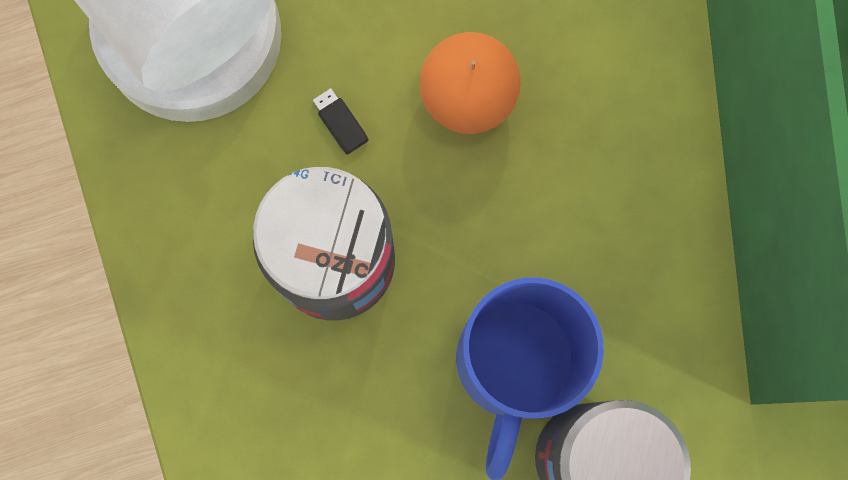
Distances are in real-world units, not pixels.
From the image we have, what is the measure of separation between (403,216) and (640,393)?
185 millimetres

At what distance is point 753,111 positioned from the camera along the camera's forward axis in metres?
0.62

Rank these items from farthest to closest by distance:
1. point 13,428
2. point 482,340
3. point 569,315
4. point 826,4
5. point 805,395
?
point 13,428
point 482,340
point 569,315
point 805,395
point 826,4

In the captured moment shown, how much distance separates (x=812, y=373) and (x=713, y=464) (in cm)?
12.2

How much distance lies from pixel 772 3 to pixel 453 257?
24.0 cm

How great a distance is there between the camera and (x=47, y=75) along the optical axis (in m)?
1.35

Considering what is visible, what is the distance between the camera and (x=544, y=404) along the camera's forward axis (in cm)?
64.7

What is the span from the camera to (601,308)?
0.66 meters

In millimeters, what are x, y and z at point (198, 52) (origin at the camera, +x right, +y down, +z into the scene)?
(-128, -106, 593)

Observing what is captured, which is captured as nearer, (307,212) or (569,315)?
(307,212)

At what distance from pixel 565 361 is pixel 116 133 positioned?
1.057ft

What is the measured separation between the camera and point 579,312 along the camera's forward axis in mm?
577

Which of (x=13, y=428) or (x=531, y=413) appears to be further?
(x=13, y=428)

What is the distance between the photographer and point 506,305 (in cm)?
65.7

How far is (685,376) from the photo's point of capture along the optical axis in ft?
2.15

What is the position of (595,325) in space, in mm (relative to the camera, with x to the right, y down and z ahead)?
(91, 45, 557)

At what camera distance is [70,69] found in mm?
685
